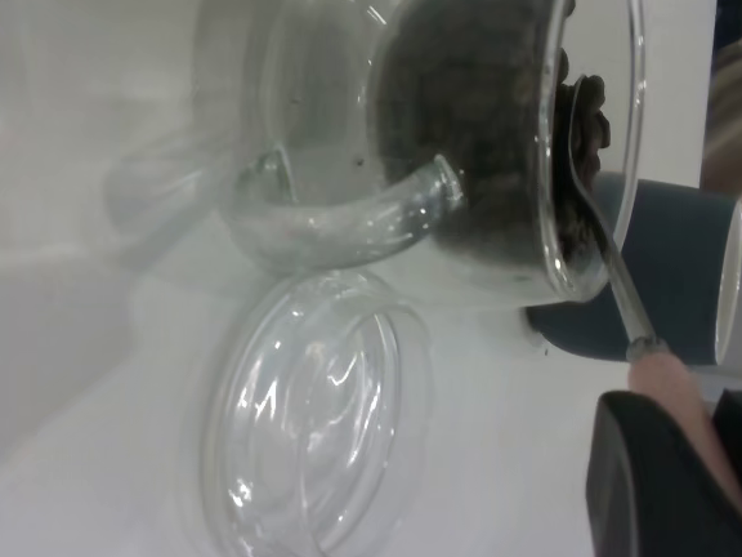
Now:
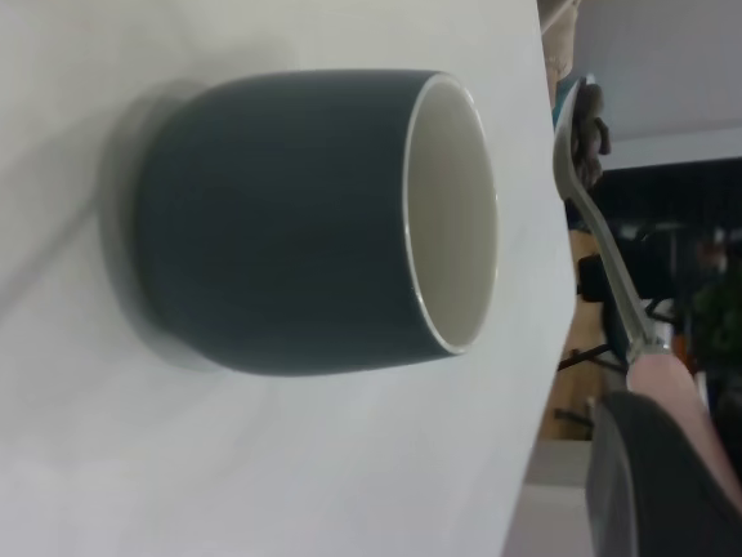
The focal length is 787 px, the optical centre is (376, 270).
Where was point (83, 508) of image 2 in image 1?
[477, 382]
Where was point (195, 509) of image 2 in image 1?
[501, 428]
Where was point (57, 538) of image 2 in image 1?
[468, 390]
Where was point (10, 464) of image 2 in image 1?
[469, 334]
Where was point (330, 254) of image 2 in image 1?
[670, 275]
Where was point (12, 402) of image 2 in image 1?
[477, 303]
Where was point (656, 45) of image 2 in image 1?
out of view
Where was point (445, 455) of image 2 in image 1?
[586, 521]
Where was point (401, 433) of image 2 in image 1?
[573, 478]
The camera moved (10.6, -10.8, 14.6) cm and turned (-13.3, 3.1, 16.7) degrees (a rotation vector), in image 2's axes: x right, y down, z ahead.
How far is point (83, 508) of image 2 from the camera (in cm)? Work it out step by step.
Match in image 1: (477, 382)
Lens distortion: small
With the camera's turn undone = (477, 382) rotated by (13.3, -3.1, -16.7) degrees = (435, 173)
Parallax in x = 435 − 83 = 352 px
Pixels from centre = 435 − 376 = 59 px
Depth = (focal length × move right − pixels from centre × move ahead) / parallax = (787 × 10.6 − 59 × 14.6) / 352 = (8342.2 − 861.4) / 352 = 7480.8 / 352 = 21.3 cm
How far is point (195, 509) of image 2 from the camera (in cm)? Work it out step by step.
Match in image 1: (501, 428)
Lens distortion: small
With the camera's turn undone = (501, 428) rotated by (13.3, -3.1, -16.7) degrees = (470, 210)
Parallax in y = 210 − 509 = -299 px
Pixels from centre = 210 − 270 = -60 px
Depth = (focal length × move down − pixels from centre × move ahead) / parallax = (787 × (-10.8) − (-60) × 14.6) / (-299) = (-8499.6 − (-876)) / (-299) = -7623.6 / (-299) = 25.5 cm
